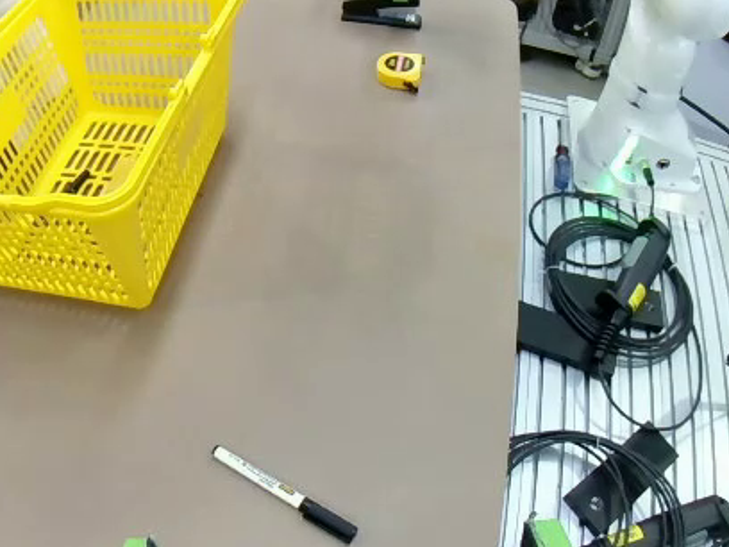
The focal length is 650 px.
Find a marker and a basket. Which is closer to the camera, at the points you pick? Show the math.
Marker: at (315, 513), depth ≈ 50.3 cm
Basket: at (58, 161), depth ≈ 70.5 cm
Depths: 50.3 < 70.5
Closer to the camera: marker
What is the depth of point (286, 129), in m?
0.748
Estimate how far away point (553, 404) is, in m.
0.729
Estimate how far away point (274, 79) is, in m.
0.801
